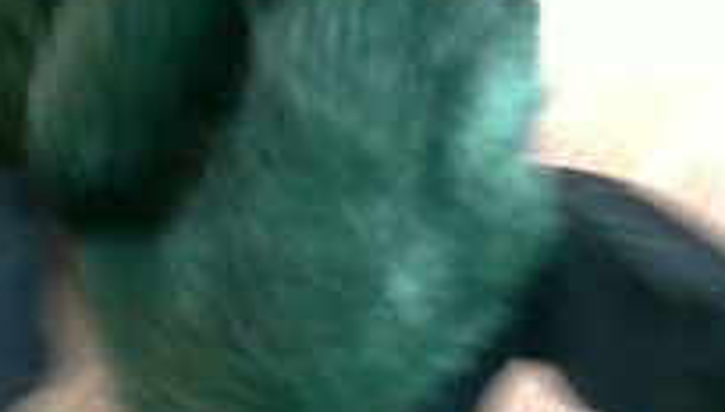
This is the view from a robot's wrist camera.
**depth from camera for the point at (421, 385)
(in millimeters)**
90 millimeters from the camera.

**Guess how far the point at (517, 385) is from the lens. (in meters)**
The point at (517, 385) sits about 0.149 meters away.

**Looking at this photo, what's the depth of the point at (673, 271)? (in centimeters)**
Around 7.8 centimeters.

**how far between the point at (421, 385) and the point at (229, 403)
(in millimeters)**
My estimate is 22 millimeters.

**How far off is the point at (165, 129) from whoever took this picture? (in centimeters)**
I'd estimate 8.0 centimeters.

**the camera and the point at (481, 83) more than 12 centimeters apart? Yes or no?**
no

